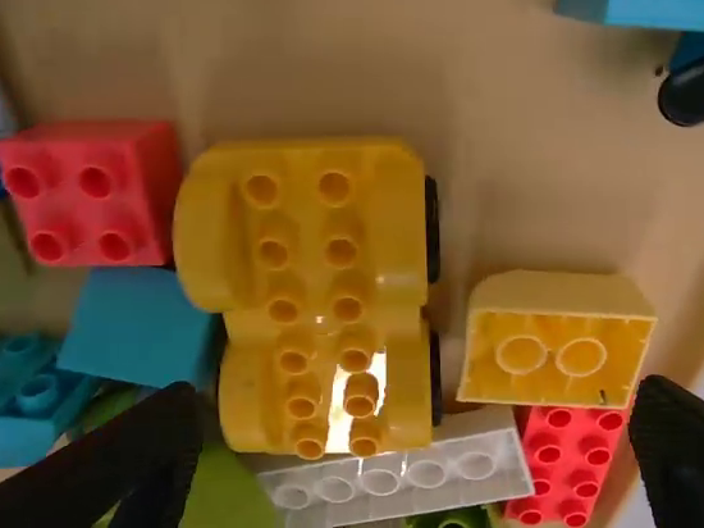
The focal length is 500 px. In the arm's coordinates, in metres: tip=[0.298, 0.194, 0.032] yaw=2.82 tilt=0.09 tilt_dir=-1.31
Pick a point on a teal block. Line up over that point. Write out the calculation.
Teal block: at (142, 328)
Spot straight below the gripper: (423, 314)
Offset right in the picture ≈ -0.071 m
Offset up in the picture ≈ -0.003 m
Picture right, in the arm's axes = (cos(yaw), sin(yaw)) = (cos(2.82), sin(2.82)) = (-0.949, 0.316)
Picture up, in the arm's axes = (-sin(yaw), cos(yaw)) = (-0.316, -0.949)
Move = offset right * picture right + offset up * picture up = -0.071 * (-0.949, 0.316) + (-0.003) * (-0.316, -0.949) = (0.068, -0.020) m
New position = tip + move = (0.298, 0.194) + (0.068, -0.020) = (0.366, 0.174) m
Length of the move = sqrt(0.068^2 + (-0.020)^2) = 0.071 m
Lined up already (within 0.02 m)? 0.071 >= 0.02, so no
